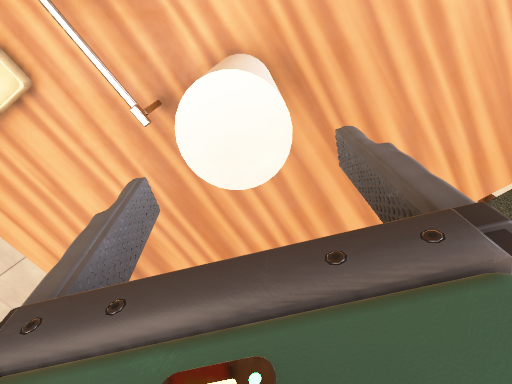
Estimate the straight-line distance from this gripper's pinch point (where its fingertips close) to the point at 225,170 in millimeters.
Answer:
60

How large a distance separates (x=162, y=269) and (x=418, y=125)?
0.474 m

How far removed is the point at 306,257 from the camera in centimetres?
7.1

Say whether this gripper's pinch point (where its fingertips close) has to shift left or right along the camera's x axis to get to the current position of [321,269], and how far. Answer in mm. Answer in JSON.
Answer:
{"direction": "right", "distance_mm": 21}

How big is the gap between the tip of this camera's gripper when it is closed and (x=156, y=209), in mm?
56

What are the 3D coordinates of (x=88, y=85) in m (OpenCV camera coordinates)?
(-0.224, -0.143, 0.423)

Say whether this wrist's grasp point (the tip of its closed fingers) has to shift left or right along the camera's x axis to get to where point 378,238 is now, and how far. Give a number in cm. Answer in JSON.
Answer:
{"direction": "right", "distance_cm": 3.4}

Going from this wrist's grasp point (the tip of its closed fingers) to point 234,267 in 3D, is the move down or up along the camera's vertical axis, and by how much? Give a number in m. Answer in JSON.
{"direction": "down", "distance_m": 0.030}

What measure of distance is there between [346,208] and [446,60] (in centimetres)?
24.4

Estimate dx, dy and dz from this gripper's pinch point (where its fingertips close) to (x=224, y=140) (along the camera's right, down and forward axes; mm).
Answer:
(-16, -26, 47)

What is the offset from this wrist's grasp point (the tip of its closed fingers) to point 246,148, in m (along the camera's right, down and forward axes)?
(0.000, -0.020, 0.050)

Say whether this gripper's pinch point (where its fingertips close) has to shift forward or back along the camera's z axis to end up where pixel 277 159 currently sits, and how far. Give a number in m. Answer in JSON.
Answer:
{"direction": "forward", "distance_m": 0.054}

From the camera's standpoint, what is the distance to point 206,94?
8.56 inches

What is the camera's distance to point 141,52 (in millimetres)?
406

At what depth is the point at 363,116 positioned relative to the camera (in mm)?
446

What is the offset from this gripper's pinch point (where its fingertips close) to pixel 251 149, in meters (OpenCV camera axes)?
(0.004, -0.020, 0.050)

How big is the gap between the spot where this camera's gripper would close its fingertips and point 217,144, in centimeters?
5.7

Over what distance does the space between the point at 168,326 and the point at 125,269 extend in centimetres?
8.4

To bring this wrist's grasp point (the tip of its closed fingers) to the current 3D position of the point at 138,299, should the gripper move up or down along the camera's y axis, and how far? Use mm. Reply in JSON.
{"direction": "down", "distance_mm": 36}

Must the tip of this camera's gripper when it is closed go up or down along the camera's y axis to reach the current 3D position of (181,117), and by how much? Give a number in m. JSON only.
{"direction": "up", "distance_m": 0.041}
